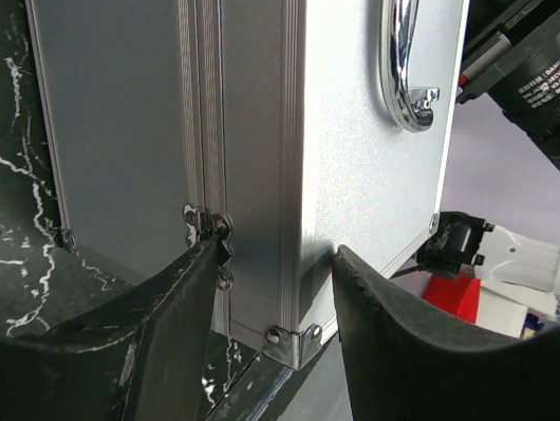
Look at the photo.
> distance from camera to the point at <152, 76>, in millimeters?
142
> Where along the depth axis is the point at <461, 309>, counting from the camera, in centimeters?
91.8
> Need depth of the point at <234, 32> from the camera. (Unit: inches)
4.7
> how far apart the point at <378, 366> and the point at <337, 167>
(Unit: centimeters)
7.3
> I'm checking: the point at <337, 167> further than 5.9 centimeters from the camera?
Yes
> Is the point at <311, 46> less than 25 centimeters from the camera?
Yes
